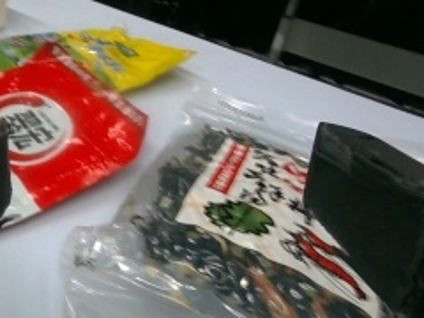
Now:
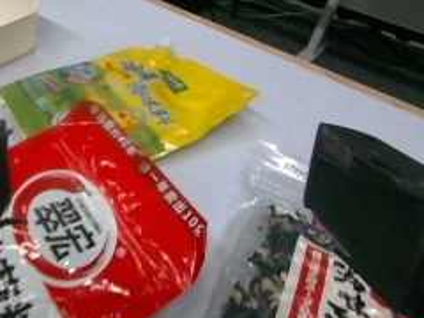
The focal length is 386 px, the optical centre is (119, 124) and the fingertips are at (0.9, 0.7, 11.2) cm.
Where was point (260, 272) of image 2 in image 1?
[193, 154]
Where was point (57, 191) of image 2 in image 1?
[21, 106]
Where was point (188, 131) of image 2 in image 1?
[136, 78]
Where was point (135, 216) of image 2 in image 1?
[88, 119]
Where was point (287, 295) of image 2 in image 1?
[213, 164]
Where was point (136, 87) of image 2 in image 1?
[93, 47]
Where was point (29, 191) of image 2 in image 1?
out of view
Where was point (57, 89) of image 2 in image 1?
[24, 45]
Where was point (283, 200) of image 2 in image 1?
[217, 123]
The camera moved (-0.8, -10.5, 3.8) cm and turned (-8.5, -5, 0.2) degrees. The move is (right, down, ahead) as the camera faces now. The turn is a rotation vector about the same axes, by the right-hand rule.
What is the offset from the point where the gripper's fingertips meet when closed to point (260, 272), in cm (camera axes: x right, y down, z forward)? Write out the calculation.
Same point in image 1: (193, 154)
Lens distortion: small
Corrected for the turn = (193, 154) rotated by (8.5, 5, -0.2) degrees = (229, 96)
Disparity in y = 96 - 272 = -176 px
Pixels from centre = 96 - 124 = -28 px
Depth = (focal length * move down - pixels from centre * move ahead) / disparity = (386 * (-10.5) - (-28) * 3.8) / (-176) = (-4053 - (-106.4)) / (-176) = -3946.6 / (-176) = 22.4 cm
Right of the camera ≈ 8.3 cm
Down from the camera ≈ 8.7 cm
From the fingertips = (right, down, depth) - fingertips = (8.3, 8.7, 22.4) - (0.9, 0.7, 11.2) = (7.4, 8.0, 11.2) cm
Between the fingers? no
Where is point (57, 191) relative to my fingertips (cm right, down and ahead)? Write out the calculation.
Same point in image 1: (21, 106)
Lens distortion: small
Corrected for the turn = (21, 106) rotated by (8.5, 5, -0.2) degrees = (55, 49)
Disparity in y = 49 - 191 = -142 px
Pixels from centre = 49 - 124 = -75 px
Depth = (focal length * move down - pixels from centre * move ahead) / disparity = (386 * (-10.5) - (-75) * 3.8) / (-142) = (-4053 - (-285)) / (-142) = -3768 / (-142) = 26.5 cm
Right of the camera = (x - centre x) * depth / focal length = (57 - 119) * 26.5 / 386 = -4.3 cm
Down from the camera = (y - centre y) * depth / focal length = (191 - 124) * 26.5 / 386 = 4.6 cm
From the fingertips = (right, down, depth) - fingertips = (-4.3, 4.6, 26.5) - (0.9, 0.7, 11.2) = (-5.2, 3.9, 15.3) cm
Between the fingers? no
